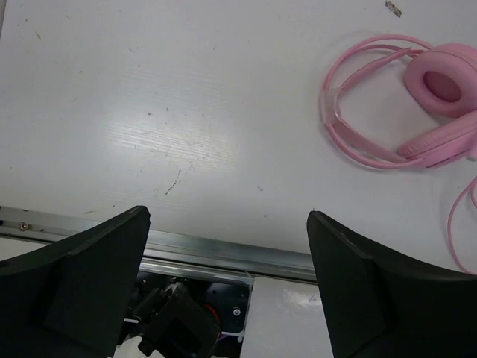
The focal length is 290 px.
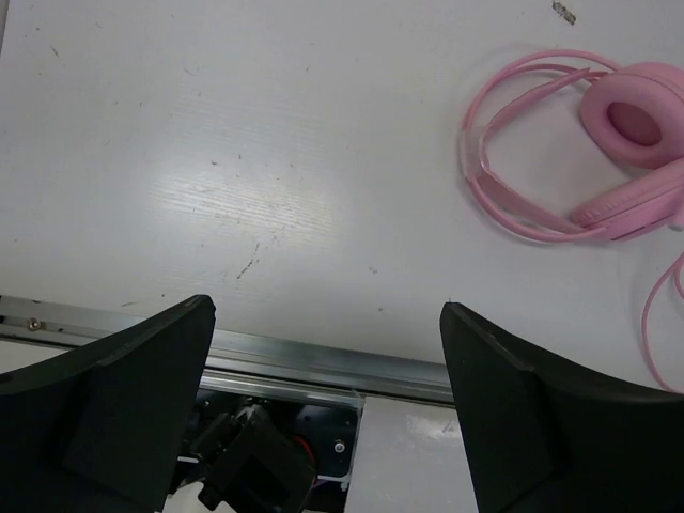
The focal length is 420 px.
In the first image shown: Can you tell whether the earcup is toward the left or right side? right
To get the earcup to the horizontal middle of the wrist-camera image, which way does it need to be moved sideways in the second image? left
